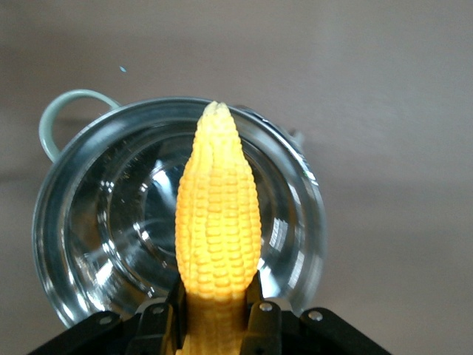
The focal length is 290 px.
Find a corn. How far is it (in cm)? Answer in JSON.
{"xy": [217, 211], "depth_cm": 12.7}
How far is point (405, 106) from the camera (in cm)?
35.8
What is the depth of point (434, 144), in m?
0.366
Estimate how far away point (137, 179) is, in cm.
28.0
